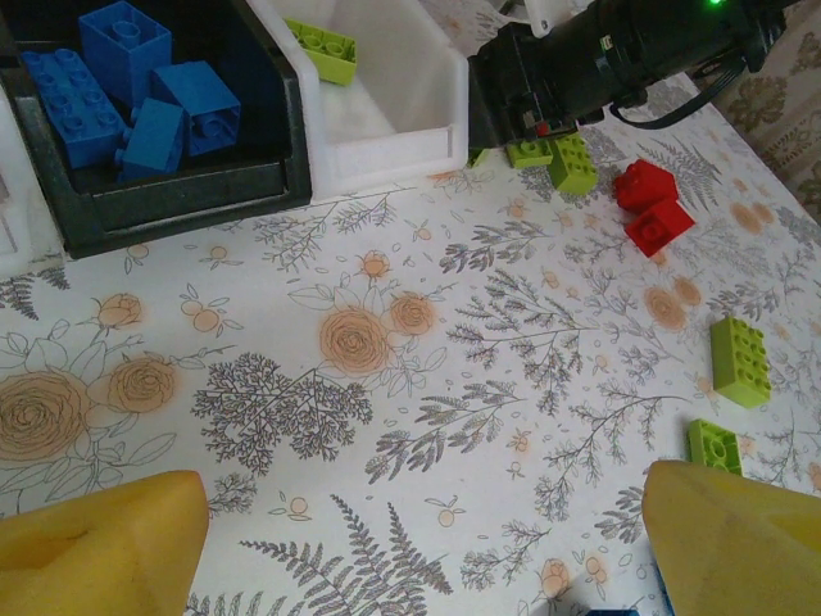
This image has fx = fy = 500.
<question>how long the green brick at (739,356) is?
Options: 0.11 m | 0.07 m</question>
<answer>0.07 m</answer>
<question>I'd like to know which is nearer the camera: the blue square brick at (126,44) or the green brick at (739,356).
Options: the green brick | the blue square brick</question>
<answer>the blue square brick</answer>
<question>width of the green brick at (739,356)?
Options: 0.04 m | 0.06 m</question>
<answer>0.04 m</answer>
